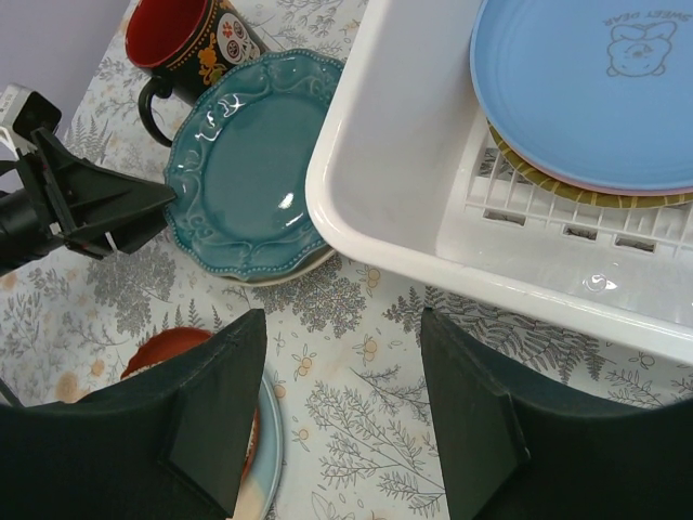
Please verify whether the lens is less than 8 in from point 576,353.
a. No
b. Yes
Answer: a.
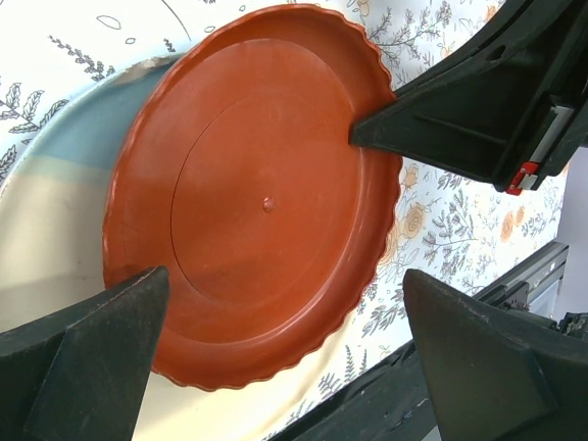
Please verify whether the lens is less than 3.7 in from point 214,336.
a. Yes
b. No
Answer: b.
